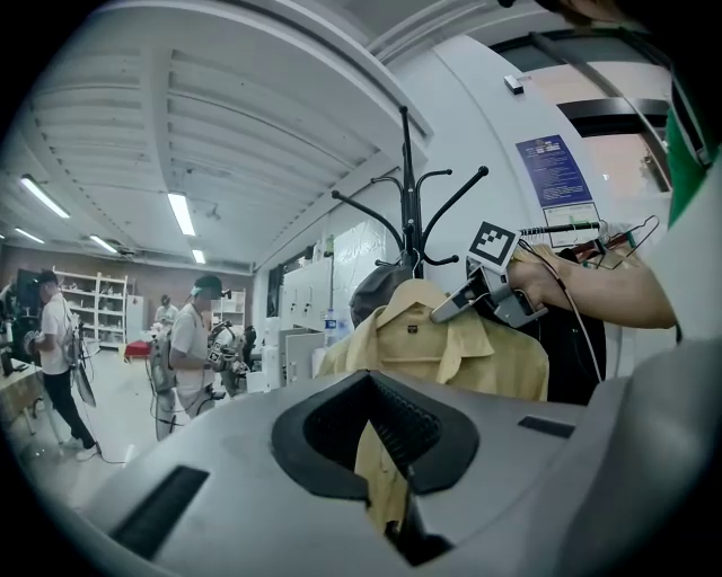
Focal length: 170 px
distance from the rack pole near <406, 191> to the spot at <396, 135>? 90.7 centimeters
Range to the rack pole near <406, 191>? 40.8 centimeters
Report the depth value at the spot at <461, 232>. 88.9 centimeters
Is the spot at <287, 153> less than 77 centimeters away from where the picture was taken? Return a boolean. false
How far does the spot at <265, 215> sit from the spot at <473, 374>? 297.6 centimeters
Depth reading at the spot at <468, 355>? 23.8 centimeters
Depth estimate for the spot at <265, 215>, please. 232.3 centimeters
